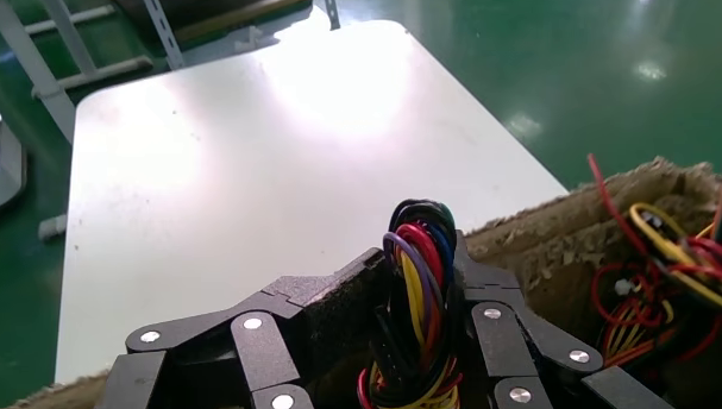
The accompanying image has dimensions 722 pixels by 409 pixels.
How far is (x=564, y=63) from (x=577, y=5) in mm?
549

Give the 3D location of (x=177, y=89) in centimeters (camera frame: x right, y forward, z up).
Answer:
(-31.1, 91.4, 19.4)

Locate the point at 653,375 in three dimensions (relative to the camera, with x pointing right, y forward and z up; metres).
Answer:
(0.124, 0.208, -0.072)

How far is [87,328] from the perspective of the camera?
1.817 feet

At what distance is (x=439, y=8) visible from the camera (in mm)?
2591

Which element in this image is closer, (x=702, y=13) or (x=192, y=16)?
(x=192, y=16)

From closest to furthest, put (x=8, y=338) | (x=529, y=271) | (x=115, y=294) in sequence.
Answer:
(x=529, y=271), (x=115, y=294), (x=8, y=338)

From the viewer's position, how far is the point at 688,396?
0.663ft

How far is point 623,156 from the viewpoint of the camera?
5.376 feet

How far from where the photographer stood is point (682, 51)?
2.031 meters

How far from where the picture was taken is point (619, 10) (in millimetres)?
2347

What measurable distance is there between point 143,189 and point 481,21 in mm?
2089

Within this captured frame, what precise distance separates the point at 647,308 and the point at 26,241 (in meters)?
1.853

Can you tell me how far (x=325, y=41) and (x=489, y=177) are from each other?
484 millimetres

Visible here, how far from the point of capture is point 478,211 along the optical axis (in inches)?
23.83

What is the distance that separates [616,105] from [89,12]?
8.648 feet

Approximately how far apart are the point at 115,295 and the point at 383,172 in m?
0.347

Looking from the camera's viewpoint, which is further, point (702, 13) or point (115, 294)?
point (702, 13)

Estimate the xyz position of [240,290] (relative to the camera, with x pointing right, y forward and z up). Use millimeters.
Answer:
(-129, 563, -94)

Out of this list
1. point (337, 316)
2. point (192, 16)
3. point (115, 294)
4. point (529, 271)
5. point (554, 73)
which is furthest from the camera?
point (554, 73)

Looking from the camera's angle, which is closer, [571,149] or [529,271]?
[529,271]

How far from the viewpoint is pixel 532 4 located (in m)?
2.507

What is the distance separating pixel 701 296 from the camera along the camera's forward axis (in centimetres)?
16.8
